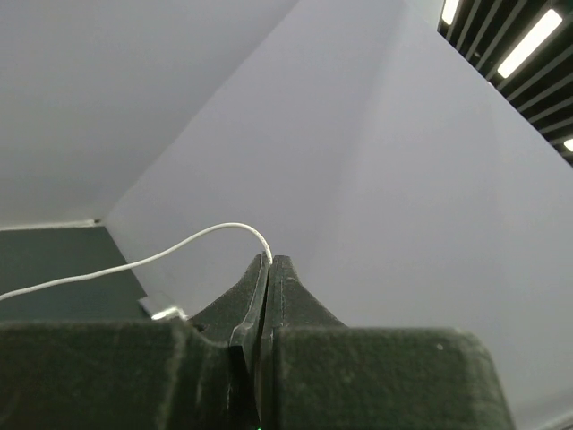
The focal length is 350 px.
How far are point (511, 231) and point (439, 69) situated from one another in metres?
0.361

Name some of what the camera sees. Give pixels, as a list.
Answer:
- cable (179, 245)

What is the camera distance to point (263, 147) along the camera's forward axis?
2.808ft

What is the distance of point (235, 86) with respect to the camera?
2.856 ft

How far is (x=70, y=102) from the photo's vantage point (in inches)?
24.24

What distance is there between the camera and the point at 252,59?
85.2 cm

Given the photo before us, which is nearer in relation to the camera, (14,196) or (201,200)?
(14,196)

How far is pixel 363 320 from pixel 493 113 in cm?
51.2

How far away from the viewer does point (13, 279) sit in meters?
0.662

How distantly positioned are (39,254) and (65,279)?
0.081m

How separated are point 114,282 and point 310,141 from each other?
580mm

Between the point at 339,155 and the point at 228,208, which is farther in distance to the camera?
the point at 228,208

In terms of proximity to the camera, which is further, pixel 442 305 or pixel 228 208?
pixel 228 208

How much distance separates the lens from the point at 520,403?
70.2cm

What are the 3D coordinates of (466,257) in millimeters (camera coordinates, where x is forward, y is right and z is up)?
(720, 368, -79)

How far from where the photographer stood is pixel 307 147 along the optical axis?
0.821 m

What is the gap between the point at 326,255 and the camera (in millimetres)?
817

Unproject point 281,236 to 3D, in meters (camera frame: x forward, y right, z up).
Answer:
(0.852, -0.018, -0.041)
